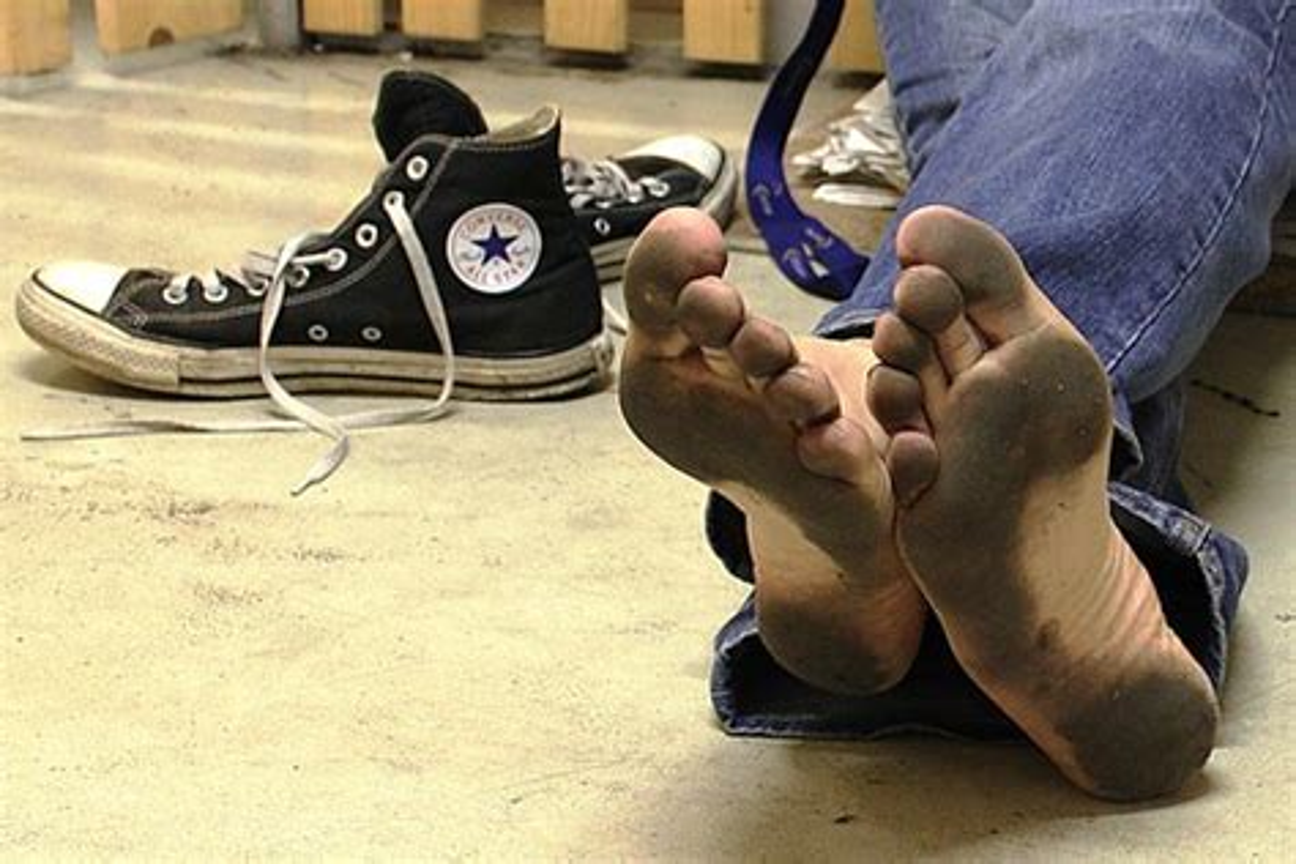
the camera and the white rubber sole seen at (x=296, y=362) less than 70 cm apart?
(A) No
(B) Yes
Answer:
(A) No
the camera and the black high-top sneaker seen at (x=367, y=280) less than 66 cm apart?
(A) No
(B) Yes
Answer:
(A) No
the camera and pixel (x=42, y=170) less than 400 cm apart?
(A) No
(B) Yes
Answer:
(B) Yes
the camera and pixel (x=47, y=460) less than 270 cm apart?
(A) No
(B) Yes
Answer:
(B) Yes
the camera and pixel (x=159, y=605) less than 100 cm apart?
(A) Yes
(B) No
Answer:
(B) No
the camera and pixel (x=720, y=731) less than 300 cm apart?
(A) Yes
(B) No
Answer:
(A) Yes
